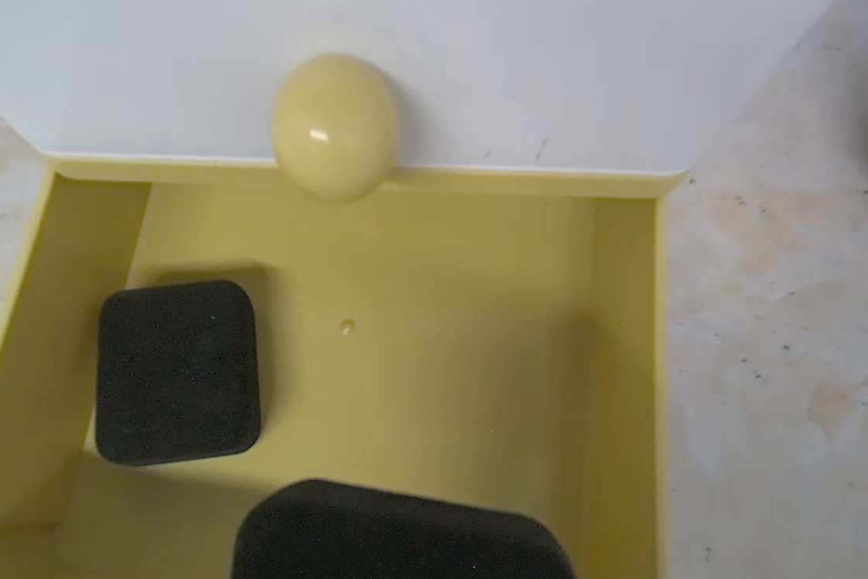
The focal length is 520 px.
The yellow knob near (x=336, y=107) is roughly 2.7 centimetres across.
Measured from the camera, the yellow knob near (x=336, y=107) is 10.7 centimetres away.
From the viewpoint of this photo, the yellow plastic drawer near (x=461, y=332) is 20.7 centimetres away.
Taking depth into account, the yellow plastic drawer near (x=461, y=332) and the yellow knob near (x=336, y=107) are 11.7 centimetres apart.
